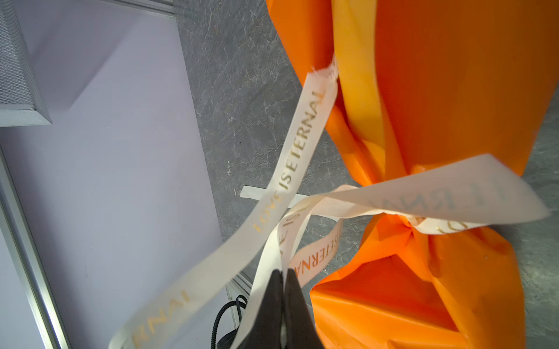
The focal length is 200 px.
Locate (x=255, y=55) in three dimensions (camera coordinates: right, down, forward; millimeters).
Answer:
(-43, -167, 308)

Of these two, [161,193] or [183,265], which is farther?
[183,265]

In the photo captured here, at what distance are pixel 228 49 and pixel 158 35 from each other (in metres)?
0.334

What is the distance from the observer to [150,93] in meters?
0.538

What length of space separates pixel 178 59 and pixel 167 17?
0.105 m

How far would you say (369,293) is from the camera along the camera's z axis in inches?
6.16

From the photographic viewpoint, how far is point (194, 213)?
62.2cm

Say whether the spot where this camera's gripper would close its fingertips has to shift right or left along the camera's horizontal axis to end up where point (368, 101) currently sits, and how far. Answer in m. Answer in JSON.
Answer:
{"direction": "right", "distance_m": 0.049}

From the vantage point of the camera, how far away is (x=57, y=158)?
0.439 metres

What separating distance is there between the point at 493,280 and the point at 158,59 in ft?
2.366

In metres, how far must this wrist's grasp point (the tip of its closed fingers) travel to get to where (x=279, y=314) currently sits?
0.028

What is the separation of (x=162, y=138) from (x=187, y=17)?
296mm

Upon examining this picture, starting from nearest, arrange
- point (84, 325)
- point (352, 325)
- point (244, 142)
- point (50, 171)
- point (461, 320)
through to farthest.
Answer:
1. point (461, 320)
2. point (352, 325)
3. point (244, 142)
4. point (50, 171)
5. point (84, 325)

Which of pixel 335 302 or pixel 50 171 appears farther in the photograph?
pixel 50 171

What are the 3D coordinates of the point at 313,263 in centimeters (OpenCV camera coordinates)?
(1.8, 5.2, 11.5)

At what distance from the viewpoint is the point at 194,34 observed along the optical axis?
46.5 centimetres

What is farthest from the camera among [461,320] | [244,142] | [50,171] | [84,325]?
[84,325]

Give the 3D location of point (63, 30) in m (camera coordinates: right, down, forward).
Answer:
(-0.490, -0.287, 0.438)

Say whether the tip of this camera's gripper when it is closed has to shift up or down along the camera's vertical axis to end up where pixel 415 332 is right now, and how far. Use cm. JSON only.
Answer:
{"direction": "down", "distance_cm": 5.3}

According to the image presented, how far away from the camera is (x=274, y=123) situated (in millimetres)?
308

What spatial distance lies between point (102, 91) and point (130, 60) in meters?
0.104

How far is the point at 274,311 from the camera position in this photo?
6.7 centimetres

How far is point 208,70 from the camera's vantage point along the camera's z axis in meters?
0.446

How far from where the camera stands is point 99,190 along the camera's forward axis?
484mm

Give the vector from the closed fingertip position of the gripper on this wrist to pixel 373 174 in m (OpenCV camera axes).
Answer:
(0.068, -0.046, 0.050)

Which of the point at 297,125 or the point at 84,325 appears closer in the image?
the point at 297,125

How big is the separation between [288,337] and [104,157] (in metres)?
0.621
